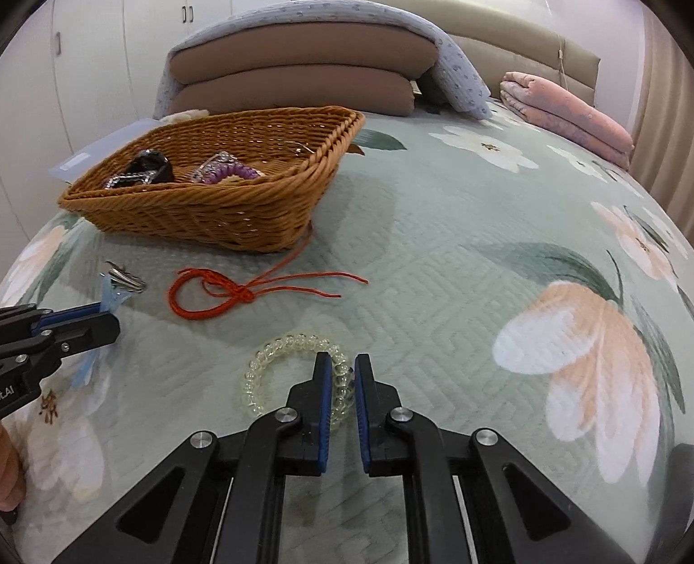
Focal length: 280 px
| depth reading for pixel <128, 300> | 14.9 cm. |
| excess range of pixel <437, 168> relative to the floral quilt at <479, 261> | 11.1 cm. |
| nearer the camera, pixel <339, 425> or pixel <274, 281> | Pixel <339, 425>. |
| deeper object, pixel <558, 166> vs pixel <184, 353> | Pixel <558, 166>. |
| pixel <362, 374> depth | 10.2 cm. |
